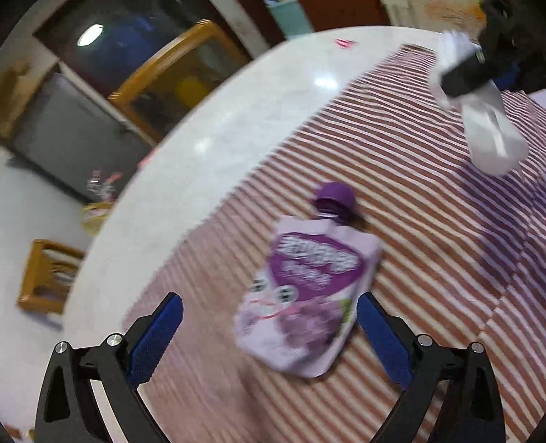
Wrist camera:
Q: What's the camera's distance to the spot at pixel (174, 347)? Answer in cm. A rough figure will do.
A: It's roughly 17 cm from the lens.
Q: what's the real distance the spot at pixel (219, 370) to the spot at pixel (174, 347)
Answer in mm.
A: 59 mm
